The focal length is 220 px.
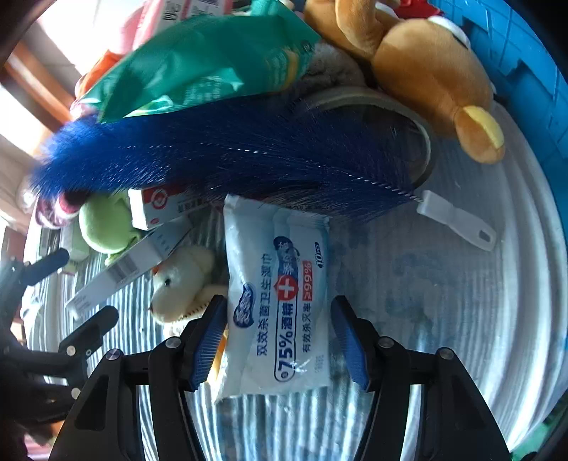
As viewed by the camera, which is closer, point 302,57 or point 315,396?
point 302,57

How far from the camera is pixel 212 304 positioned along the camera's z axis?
0.10m

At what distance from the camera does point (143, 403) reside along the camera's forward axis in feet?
0.45

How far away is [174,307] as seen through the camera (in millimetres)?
120

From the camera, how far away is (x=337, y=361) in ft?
0.42

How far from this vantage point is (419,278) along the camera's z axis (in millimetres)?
130

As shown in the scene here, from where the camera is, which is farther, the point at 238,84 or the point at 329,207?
the point at 329,207

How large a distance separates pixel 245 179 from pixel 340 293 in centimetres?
9.4

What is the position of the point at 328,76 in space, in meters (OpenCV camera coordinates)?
(0.035, -0.119, 0.120)

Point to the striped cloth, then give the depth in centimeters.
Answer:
[426, 301], 12.5 centimeters

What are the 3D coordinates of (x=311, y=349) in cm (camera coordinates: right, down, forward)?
(1.8, 6.0, 11.2)

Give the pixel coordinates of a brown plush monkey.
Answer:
[426, 71]

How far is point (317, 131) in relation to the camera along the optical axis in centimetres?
10.6

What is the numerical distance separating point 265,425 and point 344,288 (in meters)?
0.12

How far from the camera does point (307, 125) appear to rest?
4.15 inches

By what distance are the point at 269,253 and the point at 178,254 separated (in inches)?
2.41

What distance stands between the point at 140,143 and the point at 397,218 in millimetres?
180

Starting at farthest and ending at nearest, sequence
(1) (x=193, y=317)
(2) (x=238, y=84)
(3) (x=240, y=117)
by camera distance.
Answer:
(1) (x=193, y=317)
(3) (x=240, y=117)
(2) (x=238, y=84)

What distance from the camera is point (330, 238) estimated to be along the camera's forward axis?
151mm
